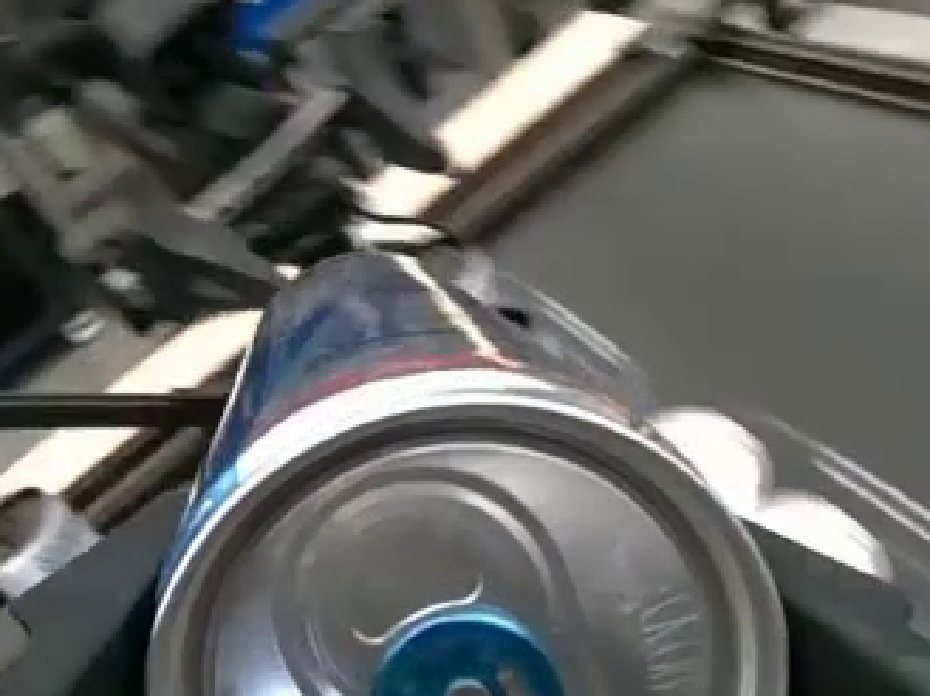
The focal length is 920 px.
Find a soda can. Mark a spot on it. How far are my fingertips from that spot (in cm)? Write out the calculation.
Where the fingertips would meet: at (428, 520), depth ~ 10.9 cm
Soda can: at (470, 646), depth ~ 7.0 cm
Ahead = object depth - fingertip depth = 7.0 - 10.9 = -3.9 cm
Right of the fingertips ~ 0.0 cm
Down from the fingertips ~ 0.3 cm
Distance = sqrt(ahead**2 + right**2 + down**2) = sqrt((-3.9)**2 + 0.0**2 + 0.3**2) = 3.9 cm
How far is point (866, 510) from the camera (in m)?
0.46
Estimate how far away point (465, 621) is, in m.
0.07
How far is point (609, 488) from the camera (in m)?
0.07
